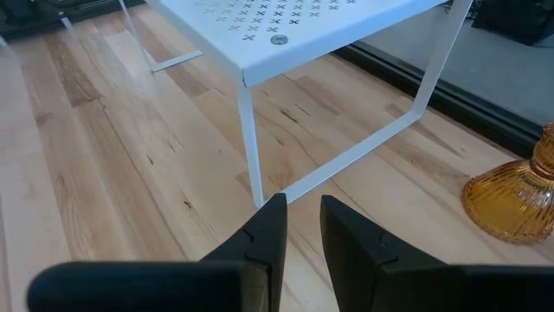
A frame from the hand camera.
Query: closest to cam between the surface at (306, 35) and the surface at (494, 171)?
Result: the surface at (306, 35)
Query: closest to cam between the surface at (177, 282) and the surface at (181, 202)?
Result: the surface at (177, 282)
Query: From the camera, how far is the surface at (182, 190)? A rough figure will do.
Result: around 11 in
